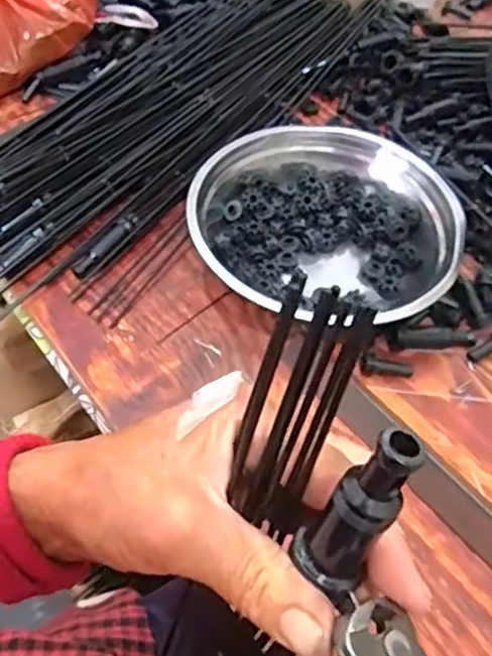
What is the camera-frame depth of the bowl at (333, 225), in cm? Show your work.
Opposite edges: (186, 225), (466, 225)
Physical size across the view ~ 23.7 cm
Apparent size = 466 - 186 = 280 px
Focal length ~ 670 px
Distance from the camera = focal length * physical size / apparent size = 670 * 23.7 / 280 = 56.7 cm
